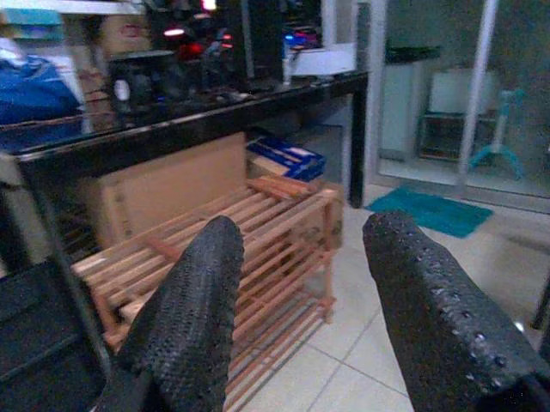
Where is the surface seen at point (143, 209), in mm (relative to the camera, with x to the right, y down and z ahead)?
(-336, 17, 865)

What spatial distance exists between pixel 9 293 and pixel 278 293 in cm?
77.1

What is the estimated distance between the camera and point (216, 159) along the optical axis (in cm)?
102.8

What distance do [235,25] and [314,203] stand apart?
0.549 metres

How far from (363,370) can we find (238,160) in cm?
70.6

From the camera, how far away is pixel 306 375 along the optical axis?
3.106 ft

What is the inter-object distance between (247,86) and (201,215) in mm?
424

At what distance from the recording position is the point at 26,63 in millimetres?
970

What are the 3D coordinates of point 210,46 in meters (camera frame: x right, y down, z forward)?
(-0.211, -0.485, 1.083)

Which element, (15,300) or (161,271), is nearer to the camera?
(161,271)

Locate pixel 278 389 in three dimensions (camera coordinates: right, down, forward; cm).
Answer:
(0.0, 49.1, 91.7)

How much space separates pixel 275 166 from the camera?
119.0 centimetres

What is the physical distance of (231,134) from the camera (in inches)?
41.09

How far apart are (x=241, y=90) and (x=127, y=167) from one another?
42.0cm

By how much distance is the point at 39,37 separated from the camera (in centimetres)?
104.6

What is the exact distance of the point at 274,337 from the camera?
105.5 centimetres

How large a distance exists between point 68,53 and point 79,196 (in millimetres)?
623

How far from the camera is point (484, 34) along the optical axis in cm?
153.6

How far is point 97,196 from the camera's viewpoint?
2.573 feet

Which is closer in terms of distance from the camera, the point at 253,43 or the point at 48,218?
the point at 48,218
